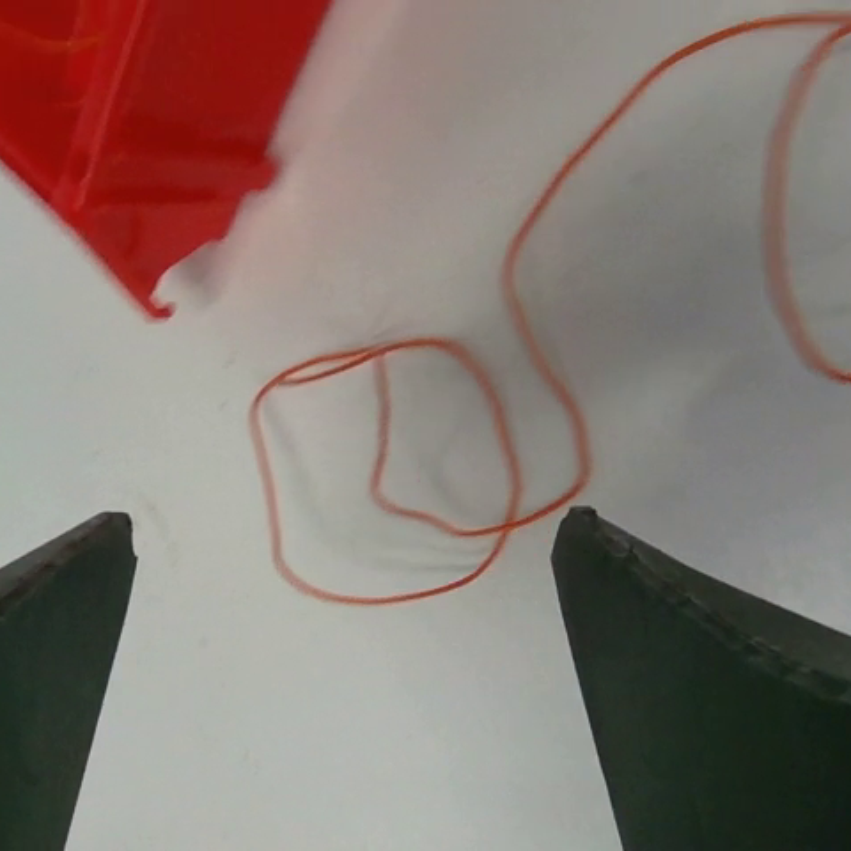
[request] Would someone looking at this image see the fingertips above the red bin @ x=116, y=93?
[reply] no
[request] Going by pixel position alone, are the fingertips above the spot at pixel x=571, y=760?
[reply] yes
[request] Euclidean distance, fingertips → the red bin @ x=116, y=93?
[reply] 11.9 centimeters
